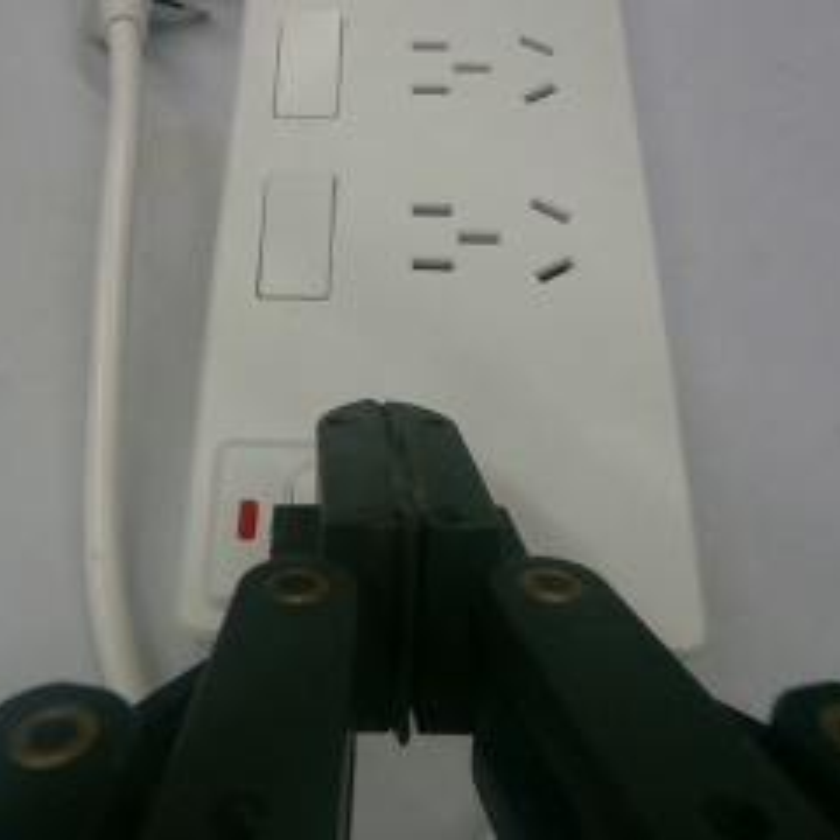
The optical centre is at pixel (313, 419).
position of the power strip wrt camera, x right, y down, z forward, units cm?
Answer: (2.3, -2.6, 14.5)
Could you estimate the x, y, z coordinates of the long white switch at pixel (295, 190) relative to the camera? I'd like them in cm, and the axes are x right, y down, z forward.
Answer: (-0.4, -4.6, 15.4)
